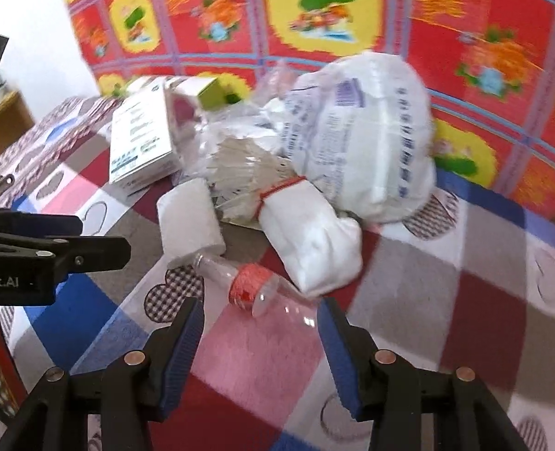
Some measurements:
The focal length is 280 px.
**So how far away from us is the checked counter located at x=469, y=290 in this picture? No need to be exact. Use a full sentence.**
In this image, the depth of the checked counter located at x=469, y=290 is roughly 7 inches.

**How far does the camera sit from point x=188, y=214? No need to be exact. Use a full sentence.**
In this image, the depth of point x=188, y=214 is roughly 9 inches.

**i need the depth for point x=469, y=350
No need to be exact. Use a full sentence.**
From the lens, point x=469, y=350 is about 6 inches away.

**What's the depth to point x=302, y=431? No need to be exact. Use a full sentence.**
The picture puts point x=302, y=431 at a depth of 5 inches.

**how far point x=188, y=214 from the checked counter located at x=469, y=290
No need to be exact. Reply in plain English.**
Straight-line distance, point x=188, y=214 to the checked counter located at x=469, y=290: 9 inches.

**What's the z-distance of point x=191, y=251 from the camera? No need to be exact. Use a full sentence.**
From the viewpoint of this photo, point x=191, y=251 is 8 inches away.

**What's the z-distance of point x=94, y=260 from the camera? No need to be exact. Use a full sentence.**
The estimated depth of point x=94, y=260 from the camera is 5 inches.

